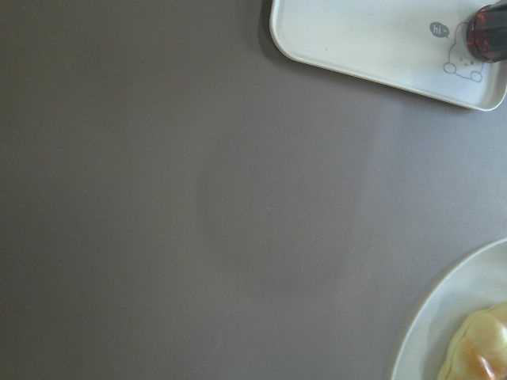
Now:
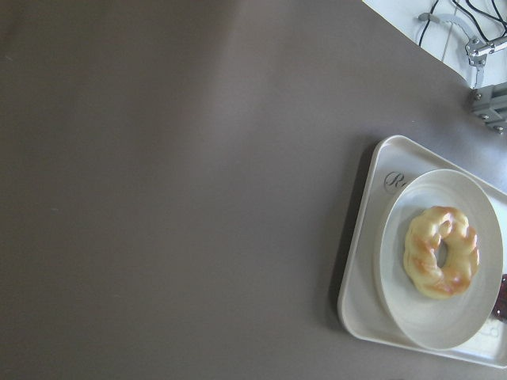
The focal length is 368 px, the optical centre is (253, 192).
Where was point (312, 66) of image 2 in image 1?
out of view
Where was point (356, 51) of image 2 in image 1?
out of view
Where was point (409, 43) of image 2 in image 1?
out of view
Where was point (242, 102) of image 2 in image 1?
out of view
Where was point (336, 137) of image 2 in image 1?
out of view
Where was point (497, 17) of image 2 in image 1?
out of view
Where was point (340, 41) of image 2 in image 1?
out of view
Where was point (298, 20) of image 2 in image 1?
out of view
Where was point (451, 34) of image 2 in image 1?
out of view
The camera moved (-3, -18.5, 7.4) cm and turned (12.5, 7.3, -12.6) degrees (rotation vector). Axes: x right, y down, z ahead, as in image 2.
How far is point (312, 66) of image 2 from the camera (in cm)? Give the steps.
In image 1: out of view, so can't triangulate
Depth ~ 34.6 cm
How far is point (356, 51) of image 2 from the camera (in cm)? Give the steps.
In image 1: out of view, so can't triangulate
Depth ~ 37.7 cm
